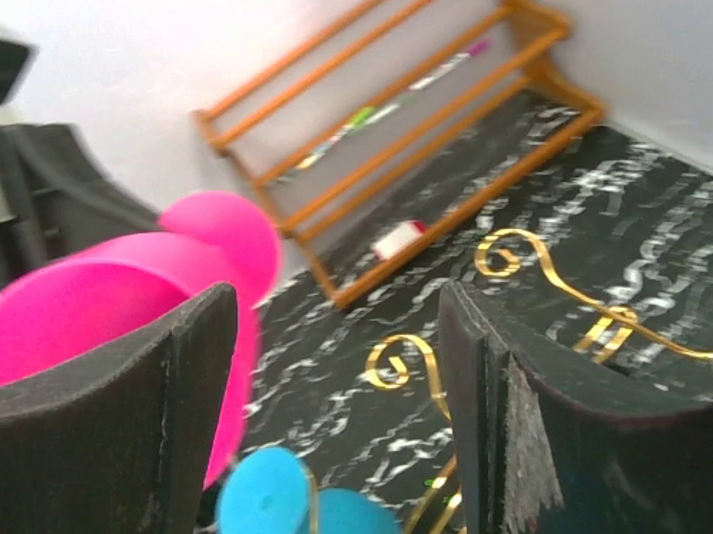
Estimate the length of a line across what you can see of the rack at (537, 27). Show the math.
Physical size ≈ 33.4 cm
Edges: (351, 10), (485, 202)
Apparent size = sqrt((485 - 351)^2 + (202 - 10)^2) = 234 px
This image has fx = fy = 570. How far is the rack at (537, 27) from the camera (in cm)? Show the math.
Distance = focal length * physical size / apparent size = 570 * 33.4 / 234 = 81.4 cm
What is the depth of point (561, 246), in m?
0.737
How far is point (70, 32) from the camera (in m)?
0.653
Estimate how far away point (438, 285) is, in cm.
78.6
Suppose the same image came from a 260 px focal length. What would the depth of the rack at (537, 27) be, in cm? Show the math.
Distance = focal length * physical size / apparent size = 260 * 33.4 / 234 = 37.1 cm
